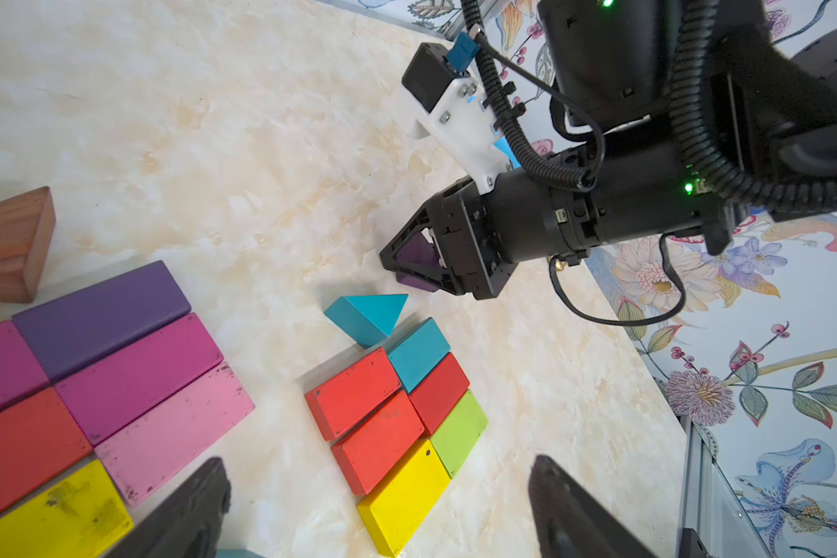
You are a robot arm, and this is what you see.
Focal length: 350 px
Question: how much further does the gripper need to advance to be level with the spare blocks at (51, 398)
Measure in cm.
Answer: roughly 4.1 cm

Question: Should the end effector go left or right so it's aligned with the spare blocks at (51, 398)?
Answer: left

